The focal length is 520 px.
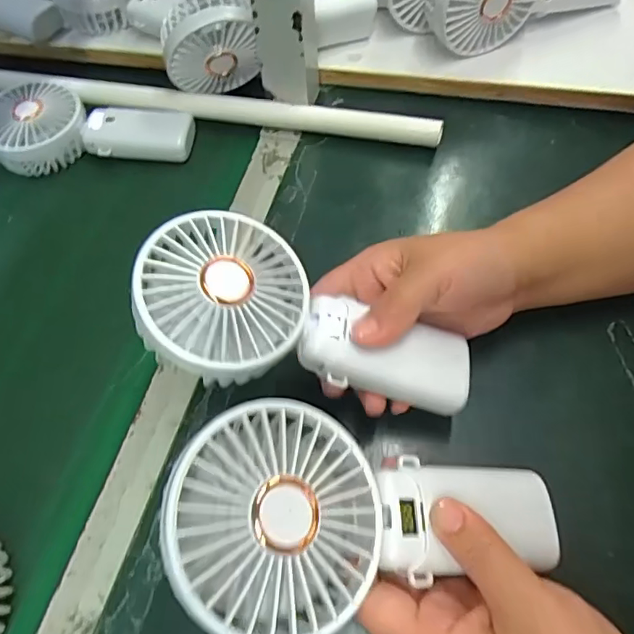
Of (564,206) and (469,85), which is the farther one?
(469,85)

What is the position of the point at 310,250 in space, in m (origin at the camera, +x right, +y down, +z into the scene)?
(-0.005, -0.048, 0.369)

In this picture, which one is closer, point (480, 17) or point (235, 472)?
point (235, 472)

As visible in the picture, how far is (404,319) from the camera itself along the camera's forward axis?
27.0cm

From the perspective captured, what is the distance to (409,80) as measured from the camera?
0.446 metres

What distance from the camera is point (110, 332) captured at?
0.378m

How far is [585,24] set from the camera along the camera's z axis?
1.503ft

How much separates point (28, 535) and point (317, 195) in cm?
29.6

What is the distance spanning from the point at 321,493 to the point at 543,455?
0.539 feet

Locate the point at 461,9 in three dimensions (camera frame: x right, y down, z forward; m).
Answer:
(0.113, -0.242, 0.406)

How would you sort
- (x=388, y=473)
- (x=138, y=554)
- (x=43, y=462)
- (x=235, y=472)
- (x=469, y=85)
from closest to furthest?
(x=235, y=472)
(x=388, y=473)
(x=138, y=554)
(x=43, y=462)
(x=469, y=85)

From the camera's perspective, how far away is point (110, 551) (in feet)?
0.960

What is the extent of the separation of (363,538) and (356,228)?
0.228 metres

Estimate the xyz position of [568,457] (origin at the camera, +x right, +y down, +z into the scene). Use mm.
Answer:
(143, 79, 316)

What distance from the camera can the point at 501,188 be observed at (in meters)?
0.414

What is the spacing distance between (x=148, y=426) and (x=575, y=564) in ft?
0.816

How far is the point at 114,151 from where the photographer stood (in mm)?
435

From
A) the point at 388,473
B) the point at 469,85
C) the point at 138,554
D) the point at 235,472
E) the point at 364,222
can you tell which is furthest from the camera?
the point at 469,85

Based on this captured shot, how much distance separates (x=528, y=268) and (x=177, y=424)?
226 millimetres

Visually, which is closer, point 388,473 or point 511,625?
point 511,625

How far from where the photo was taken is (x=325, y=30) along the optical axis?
43.9 centimetres

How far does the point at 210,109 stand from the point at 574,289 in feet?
1.045

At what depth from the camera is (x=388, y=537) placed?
0.233 m
